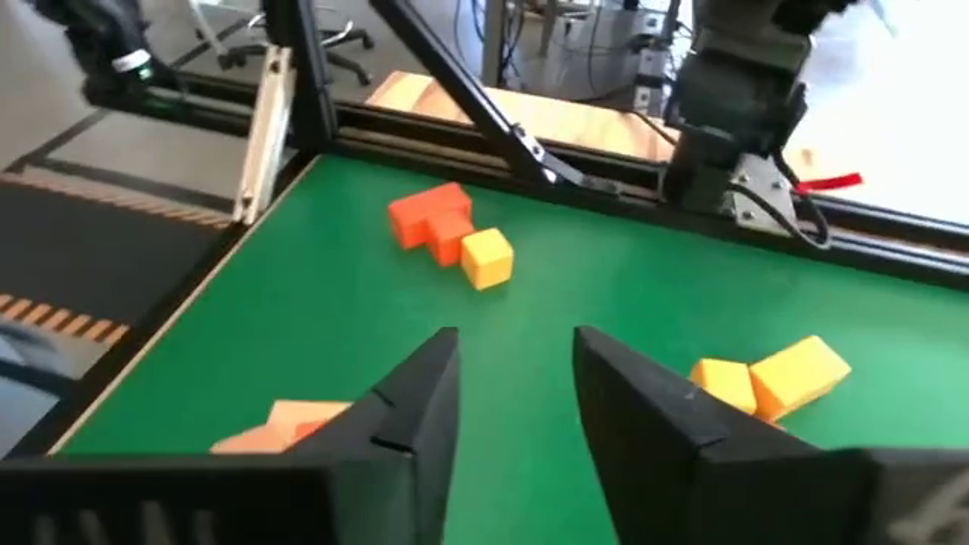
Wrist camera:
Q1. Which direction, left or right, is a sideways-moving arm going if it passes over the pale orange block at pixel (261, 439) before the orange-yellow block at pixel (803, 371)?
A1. right

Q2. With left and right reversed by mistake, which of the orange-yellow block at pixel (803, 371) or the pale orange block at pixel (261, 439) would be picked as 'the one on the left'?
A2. the orange-yellow block

